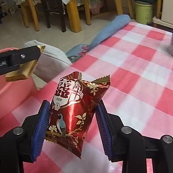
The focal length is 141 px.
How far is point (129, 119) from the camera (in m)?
0.204
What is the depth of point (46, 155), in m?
0.181
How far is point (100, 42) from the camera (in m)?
0.393
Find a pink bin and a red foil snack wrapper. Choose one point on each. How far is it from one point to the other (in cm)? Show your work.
Pink bin: at (2, 93), depth ≈ 22.9 cm
Red foil snack wrapper: at (75, 111), depth ≈ 10.0 cm
Gap across the image ≈ 13.1 cm
Depth gap = 22.9 - 10.0 = 12.9 cm
Distance = √(gap across the image² + depth gap²) = √(13.1² + 12.9²) = 18.4 cm
